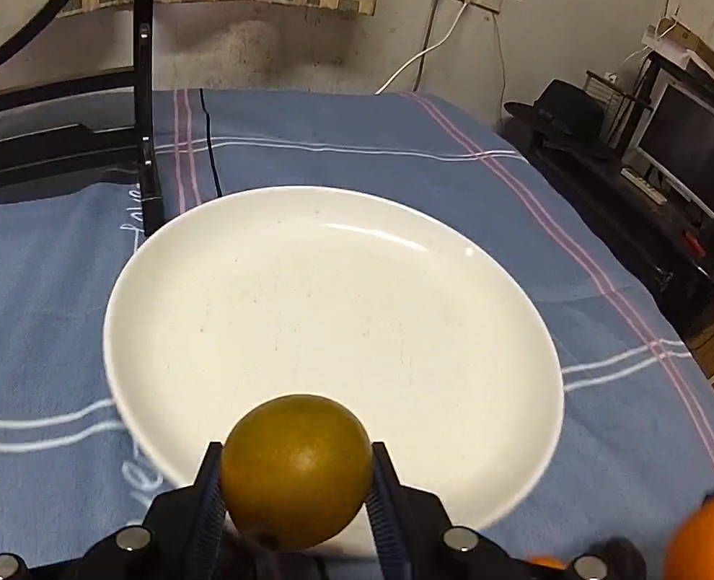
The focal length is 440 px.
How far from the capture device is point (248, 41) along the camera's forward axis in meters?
0.889

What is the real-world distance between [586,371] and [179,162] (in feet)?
1.280

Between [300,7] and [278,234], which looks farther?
[300,7]

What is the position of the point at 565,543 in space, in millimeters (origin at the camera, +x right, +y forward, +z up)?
(120, 194, -131)

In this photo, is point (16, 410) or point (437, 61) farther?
point (437, 61)

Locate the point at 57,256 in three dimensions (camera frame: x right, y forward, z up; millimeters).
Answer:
(-208, 260, 30)

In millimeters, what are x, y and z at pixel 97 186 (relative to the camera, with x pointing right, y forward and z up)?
(-218, 328, 96)

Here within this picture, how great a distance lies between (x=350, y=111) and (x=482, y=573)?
56.1 cm

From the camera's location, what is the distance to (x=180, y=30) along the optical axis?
0.809m

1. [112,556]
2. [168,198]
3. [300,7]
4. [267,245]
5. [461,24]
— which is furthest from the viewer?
[461,24]

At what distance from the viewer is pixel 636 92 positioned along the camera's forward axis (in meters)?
1.201

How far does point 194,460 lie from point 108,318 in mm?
84

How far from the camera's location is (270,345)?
9.52 inches

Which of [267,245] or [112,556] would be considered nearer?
[112,556]

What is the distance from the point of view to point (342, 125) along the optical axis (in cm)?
50.9

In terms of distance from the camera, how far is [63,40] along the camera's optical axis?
27.07 inches

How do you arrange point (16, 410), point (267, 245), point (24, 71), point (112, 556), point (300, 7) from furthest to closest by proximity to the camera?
1. point (300, 7)
2. point (24, 71)
3. point (267, 245)
4. point (16, 410)
5. point (112, 556)

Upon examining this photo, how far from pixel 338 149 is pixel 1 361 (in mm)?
375

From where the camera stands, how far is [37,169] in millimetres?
281

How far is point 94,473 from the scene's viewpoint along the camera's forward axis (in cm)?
16.3

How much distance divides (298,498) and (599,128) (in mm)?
1265

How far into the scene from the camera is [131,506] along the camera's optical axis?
158 millimetres

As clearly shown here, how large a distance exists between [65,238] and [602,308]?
1.440 feet
